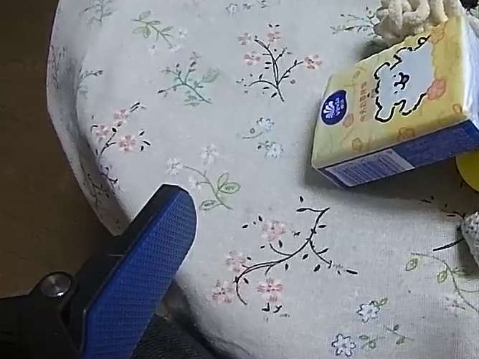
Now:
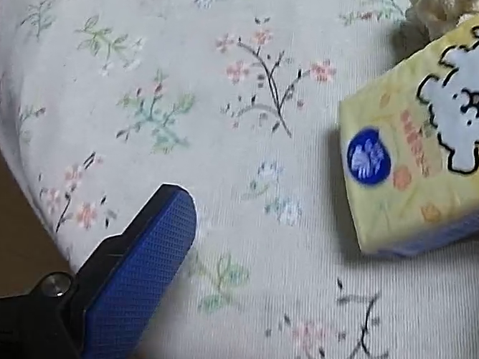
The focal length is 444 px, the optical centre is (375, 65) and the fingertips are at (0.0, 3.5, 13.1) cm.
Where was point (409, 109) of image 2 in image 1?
[367, 81]
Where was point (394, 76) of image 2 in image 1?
[365, 63]
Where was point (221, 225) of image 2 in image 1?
[225, 155]
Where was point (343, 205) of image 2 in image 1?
[312, 148]
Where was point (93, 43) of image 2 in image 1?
[145, 29]
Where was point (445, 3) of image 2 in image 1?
[395, 27]
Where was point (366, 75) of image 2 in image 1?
[341, 66]
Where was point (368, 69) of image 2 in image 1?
[343, 63]
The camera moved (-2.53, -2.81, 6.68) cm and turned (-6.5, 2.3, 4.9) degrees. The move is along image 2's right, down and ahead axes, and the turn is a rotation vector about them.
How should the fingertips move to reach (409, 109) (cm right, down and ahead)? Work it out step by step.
Same point in image 1: (367, 81)
Lens distortion: small
Corrected for the turn = (367, 81) rotated by (6.5, -2.3, -4.9) degrees = (348, 32)
Parallax in y = 32 − 109 = -77 px
Pixels from centre = 32 − 65 = -33 px
Depth = (focal length × move down − pixels from centre × move ahead) / parallax = (444 × (-2.81) − (-33) × 6.68) / (-77) = (-1247.64 − (-220.44)) / (-77) = -1027.2 / (-77) = 13.3 cm
Right of the camera = (x − centre x) × depth / focal length = (409 − 375) × 13.3 / 444 = 1.0 cm
Down from the camera = (y − centre y) × depth / focal length = (109 − 65) × 13.3 / 444 = 1.3 cm
Offset = (right, down, depth) − fingertips = (1.0, 1.3, 13.3) − (0.0, 3.5, 13.1) = (1.0, -2.2, 0.2) cm
Is that point where the fingertips would close? no
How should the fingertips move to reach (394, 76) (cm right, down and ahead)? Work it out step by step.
Same point in image 1: (365, 63)
Lens distortion: small
Corrected for the turn = (365, 63) rotated by (6.5, -2.3, -4.9) degrees = (345, 14)
Parallax in y = 14 − 76 = -62 px
Pixels from centre = 14 − 65 = -51 px
Depth = (focal length × move down − pixels from centre × move ahead) / parallax = (444 × (-2.81) − (-51) × 6.68) / (-62) = (-1247.64 − (-340.68)) / (-62) = -906.96 / (-62) = 14.6 cm
Right of the camera = (x − centre x) × depth / focal length = (394 − 375) × 14.6 / 444 = 0.6 cm
Down from the camera = (y − centre y) × depth / focal length = (76 − 65) × 14.6 / 444 = 0.4 cm
Offset = (right, down, depth) − fingertips = (0.6, 0.4, 14.6) − (0.0, 3.5, 13.1) = (0.6, -3.1, 1.5) cm
Is that point where the fingertips would close? no
